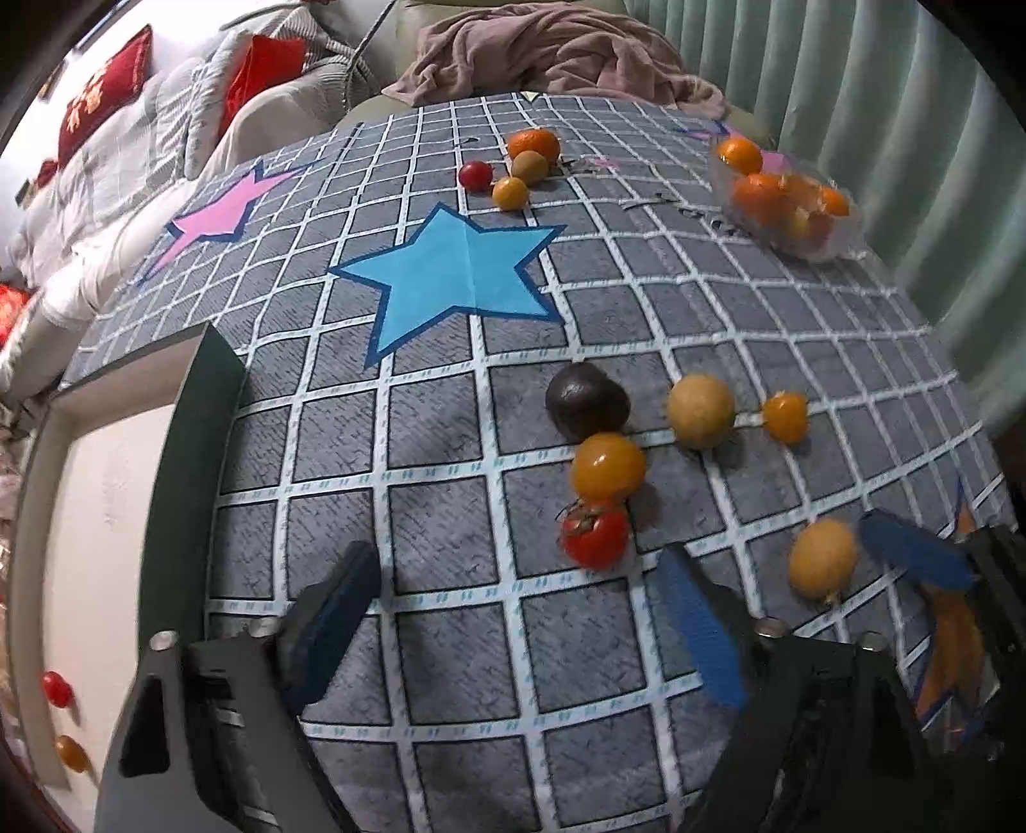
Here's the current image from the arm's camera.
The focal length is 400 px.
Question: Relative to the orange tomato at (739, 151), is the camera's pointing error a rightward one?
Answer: No

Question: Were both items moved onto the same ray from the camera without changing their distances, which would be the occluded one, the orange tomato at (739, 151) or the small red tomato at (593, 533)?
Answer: The orange tomato

